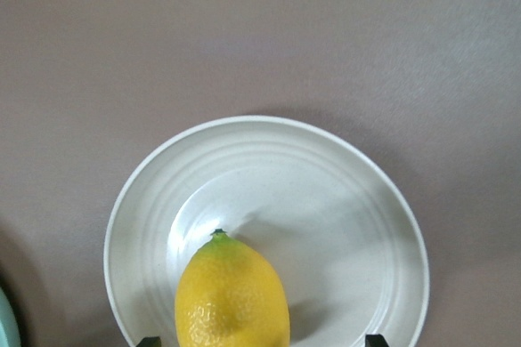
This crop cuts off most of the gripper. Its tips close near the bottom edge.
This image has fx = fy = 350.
- Check the distance from my fingertips to the lemon.
Options: 0.5 inches | 0.3 inches | 1.0 inches
- 1.0 inches
- Check the distance from my fingertips to the plate at (289, 189).
Options: 10.6 inches | 6.2 inches | 3.6 inches
- 3.6 inches
